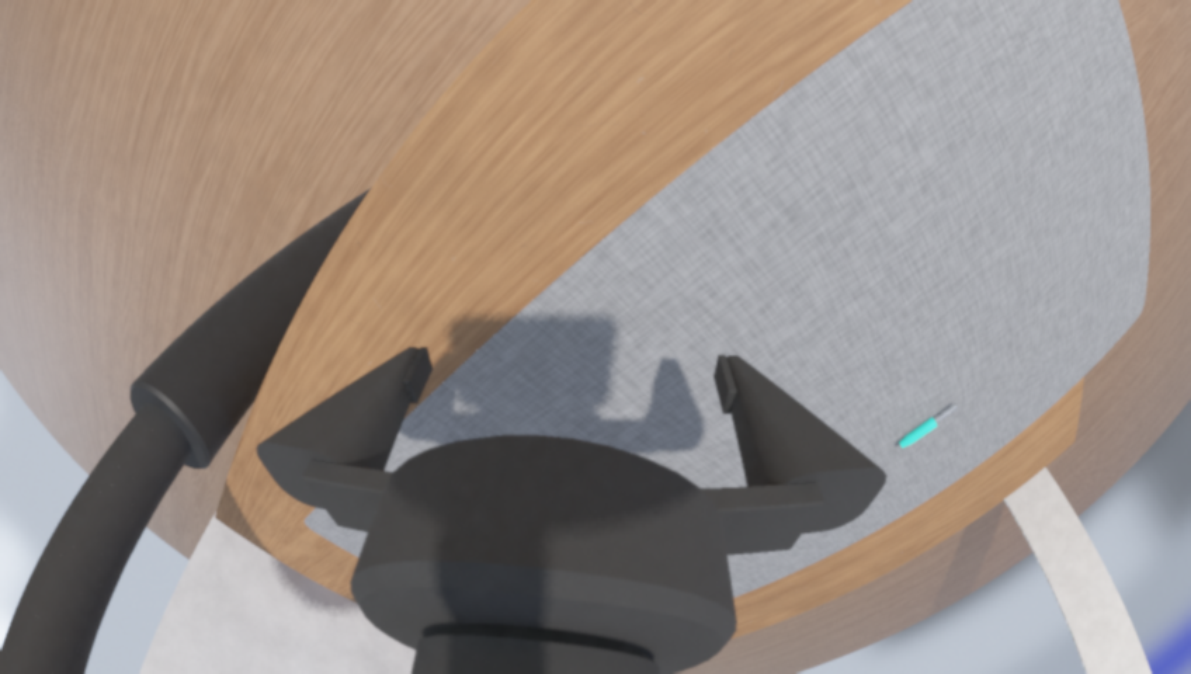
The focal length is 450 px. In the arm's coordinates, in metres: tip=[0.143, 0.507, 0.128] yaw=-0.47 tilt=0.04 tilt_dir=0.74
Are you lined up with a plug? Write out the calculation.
Plug: at (926, 427)
Spot straight below the gripper: (578, 284)
Offset right in the image ~ 0.212 m
Offset up in the image ~ -0.083 m
Image right, in the arm's axes = (cos(yaw), sin(yaw)) = (cos(-0.47), sin(-0.47)) = (0.892, -0.453)
Image up, in the arm's axes = (-sin(yaw), cos(yaw)) = (0.453, 0.892)
Move = offset right * image right + offset up * image up = 0.212 * (0.892, -0.453) + (-0.083) * (0.453, 0.892) = (0.152, -0.170) m
Goal = tip + move = (0.143, 0.507) + (0.152, -0.170) = (0.295, 0.337) m
Length of the move = sqrt(0.152**2 + (-0.170)**2) = 0.228 m
Lined up (within 0.02 m)? 0.228 >= 0.02, so no
